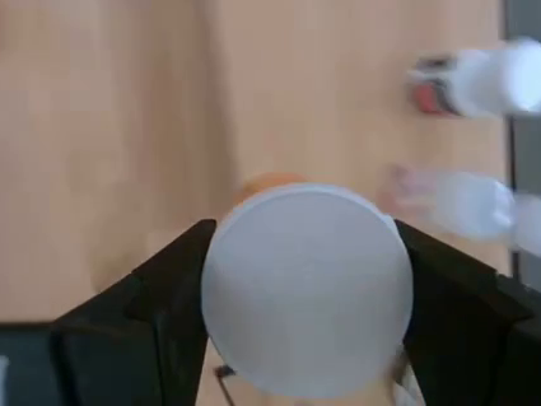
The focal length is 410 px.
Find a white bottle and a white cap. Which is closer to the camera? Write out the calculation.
White bottle: at (475, 83), depth: about 19.6 cm
White cap: at (308, 270), depth: about 8.5 cm
Compare the depths: 8.5 < 19.6
Closer: white cap
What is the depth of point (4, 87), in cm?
28.9
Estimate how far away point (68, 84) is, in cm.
30.3
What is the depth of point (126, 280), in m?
0.076
